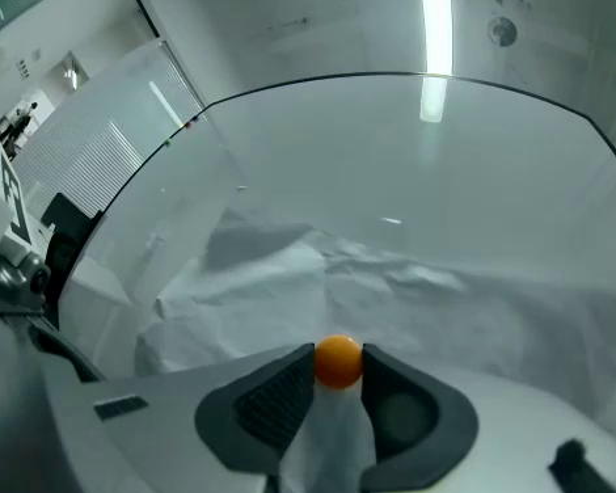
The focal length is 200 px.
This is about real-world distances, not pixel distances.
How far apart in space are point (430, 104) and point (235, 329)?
387mm

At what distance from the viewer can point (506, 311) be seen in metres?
0.080

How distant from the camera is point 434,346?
3.58 inches

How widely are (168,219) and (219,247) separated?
14.6 cm

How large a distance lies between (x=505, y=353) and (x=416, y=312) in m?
0.060

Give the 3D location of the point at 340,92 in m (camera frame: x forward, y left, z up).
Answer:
(0.343, -0.056, 0.317)

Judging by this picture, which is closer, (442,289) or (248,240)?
(442,289)

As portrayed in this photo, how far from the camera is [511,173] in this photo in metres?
0.128

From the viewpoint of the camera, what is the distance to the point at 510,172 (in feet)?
0.424

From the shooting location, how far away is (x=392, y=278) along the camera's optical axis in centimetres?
12.1

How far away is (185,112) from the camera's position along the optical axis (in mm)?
1500

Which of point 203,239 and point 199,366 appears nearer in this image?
point 199,366

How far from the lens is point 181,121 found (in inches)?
59.53

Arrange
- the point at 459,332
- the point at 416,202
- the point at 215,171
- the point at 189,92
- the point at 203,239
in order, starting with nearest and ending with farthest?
1. the point at 459,332
2. the point at 416,202
3. the point at 203,239
4. the point at 215,171
5. the point at 189,92

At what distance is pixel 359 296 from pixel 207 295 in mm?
130

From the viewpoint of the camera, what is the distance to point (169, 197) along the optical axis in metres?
0.311

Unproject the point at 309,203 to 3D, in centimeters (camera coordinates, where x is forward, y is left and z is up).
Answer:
(18.4, -0.1, 4.0)

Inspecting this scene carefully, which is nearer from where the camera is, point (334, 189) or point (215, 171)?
point (334, 189)

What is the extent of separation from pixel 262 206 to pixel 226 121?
16.36 inches

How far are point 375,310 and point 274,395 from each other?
0.248 ft

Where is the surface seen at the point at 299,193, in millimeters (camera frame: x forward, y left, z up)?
(198, 9, 54)

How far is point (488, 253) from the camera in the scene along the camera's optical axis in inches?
4.04

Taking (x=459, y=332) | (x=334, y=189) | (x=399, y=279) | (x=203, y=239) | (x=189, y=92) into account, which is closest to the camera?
(x=459, y=332)
